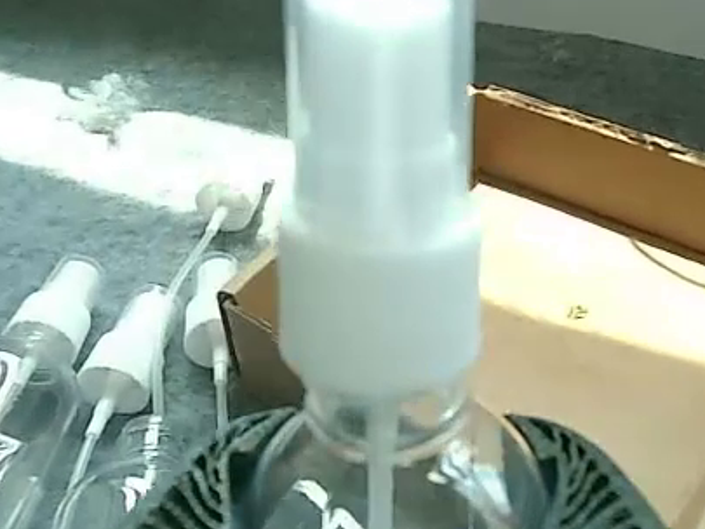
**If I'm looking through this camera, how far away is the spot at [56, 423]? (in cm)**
approximately 26.1 cm

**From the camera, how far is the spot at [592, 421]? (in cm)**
approximately 24.6 cm

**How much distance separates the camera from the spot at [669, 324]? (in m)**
approximately 0.275 m

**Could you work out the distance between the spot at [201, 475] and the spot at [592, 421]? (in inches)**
approximately 6.9 in

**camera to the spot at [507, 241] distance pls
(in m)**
approximately 0.312 m

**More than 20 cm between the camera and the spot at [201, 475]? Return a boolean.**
false

